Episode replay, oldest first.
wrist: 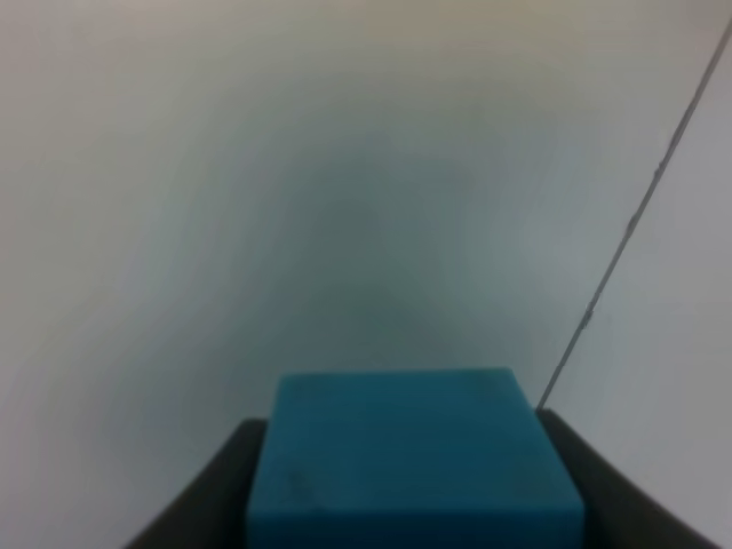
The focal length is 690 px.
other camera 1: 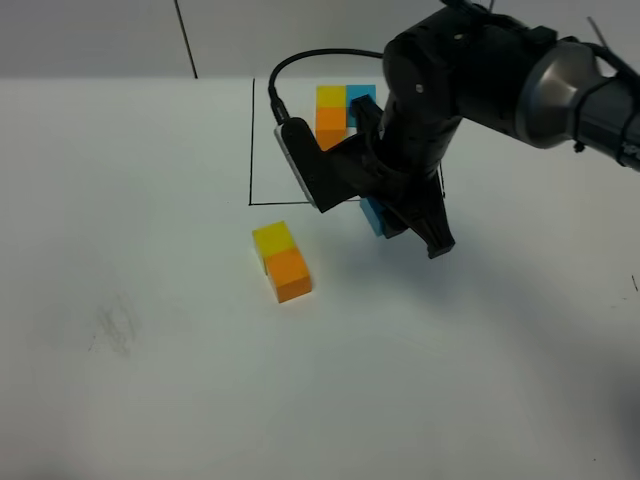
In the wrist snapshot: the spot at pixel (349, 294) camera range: 22.5 cm
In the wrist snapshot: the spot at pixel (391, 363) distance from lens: 23.8 cm
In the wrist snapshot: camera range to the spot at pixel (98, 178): 19.6 cm
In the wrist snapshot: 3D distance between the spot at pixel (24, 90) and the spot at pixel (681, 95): 19.9 cm
